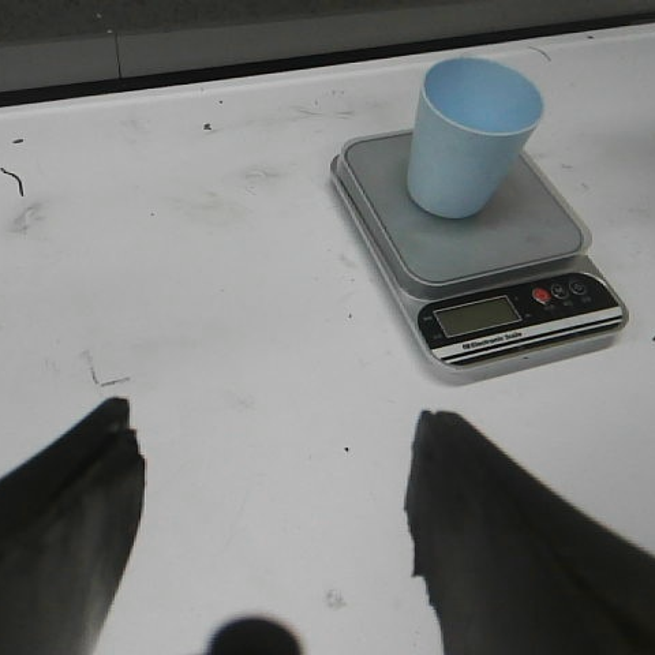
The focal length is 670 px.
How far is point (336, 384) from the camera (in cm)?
41.5
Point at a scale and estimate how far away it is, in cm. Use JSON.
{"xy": [500, 292], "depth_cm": 44.2}
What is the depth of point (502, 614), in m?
0.085
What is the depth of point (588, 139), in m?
0.589
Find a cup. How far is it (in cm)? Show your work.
Pixel: (478, 109)
Endpoints: (443, 216), (494, 61)
Size in the image = √((494 - 443)² + (216 - 61)²) = 163 px
Real size ≈ 10.1 cm
Distance = focal length · real size / size in the image = 670 · 10.1 / 163 = 41.5 cm
